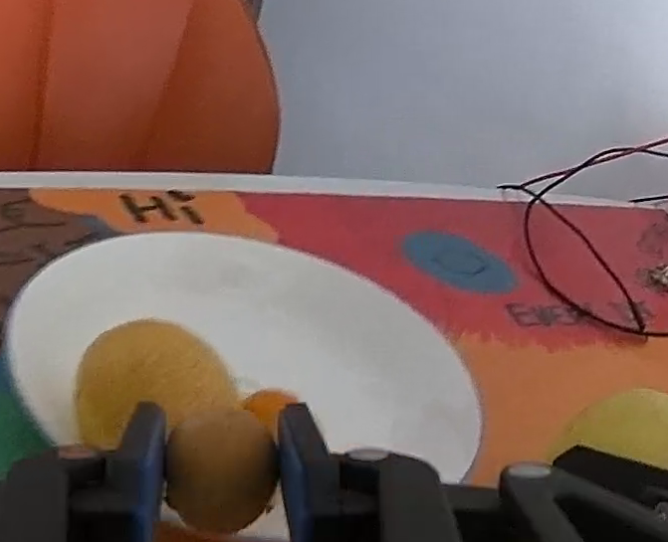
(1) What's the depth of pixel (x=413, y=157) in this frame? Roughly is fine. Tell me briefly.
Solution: It's roughly 58 inches from the lens.
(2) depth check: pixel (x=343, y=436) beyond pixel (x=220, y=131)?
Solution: No.
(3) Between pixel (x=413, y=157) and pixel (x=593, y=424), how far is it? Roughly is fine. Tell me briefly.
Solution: Looks like 52 inches.
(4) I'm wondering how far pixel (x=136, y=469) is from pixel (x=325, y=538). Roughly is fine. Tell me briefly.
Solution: Looks like 1 inch.
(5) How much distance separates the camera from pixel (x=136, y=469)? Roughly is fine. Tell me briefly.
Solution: About 4 inches.
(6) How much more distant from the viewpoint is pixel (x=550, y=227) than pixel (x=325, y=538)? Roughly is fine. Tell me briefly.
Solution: Estimated 23 inches.
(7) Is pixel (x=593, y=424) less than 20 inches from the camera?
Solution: Yes.
